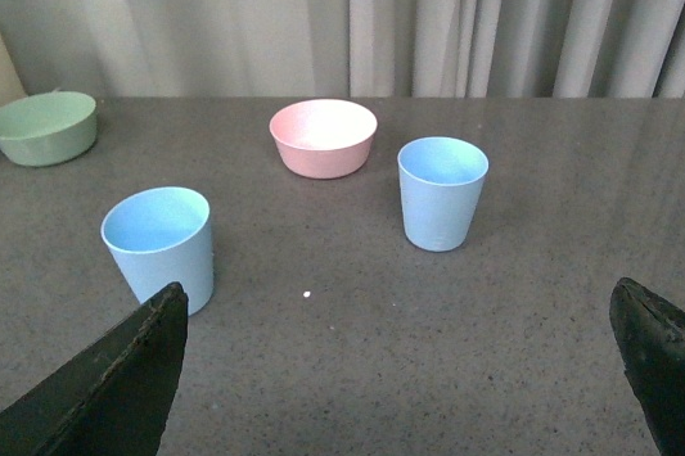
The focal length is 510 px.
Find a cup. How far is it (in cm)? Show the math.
Location: (441, 170)
Edge pixels: (441, 137), (449, 250)
Apparent size = √((449 − 441)² + (250 − 137)²) = 113 px
Actual size ≈ 10.3 cm
Depth = focal length × actual size ÷ apparent size = 510 × 10.3 ÷ 113 = 46.5 cm
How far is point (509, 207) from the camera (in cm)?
52.3
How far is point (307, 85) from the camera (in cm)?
74.2
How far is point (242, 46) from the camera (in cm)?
71.9
